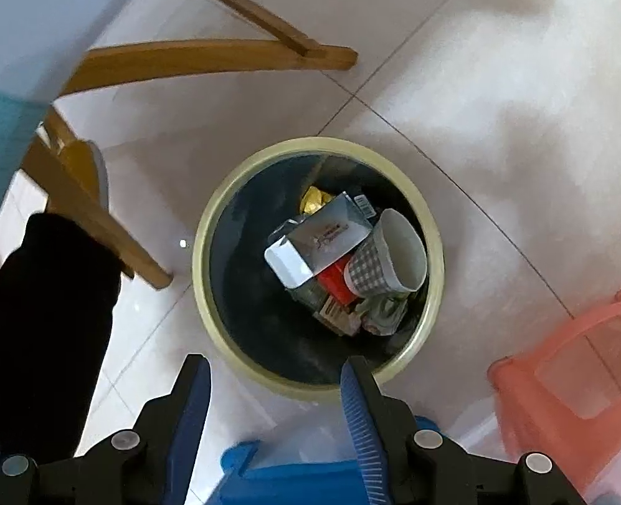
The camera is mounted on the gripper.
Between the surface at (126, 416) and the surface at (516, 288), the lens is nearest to the surface at (516, 288).
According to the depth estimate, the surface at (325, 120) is 69.3 cm from the camera.
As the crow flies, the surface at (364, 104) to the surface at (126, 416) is 94.2 cm.
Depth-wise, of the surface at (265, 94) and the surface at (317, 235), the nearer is the surface at (317, 235).
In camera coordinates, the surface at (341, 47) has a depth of 63.4 cm.
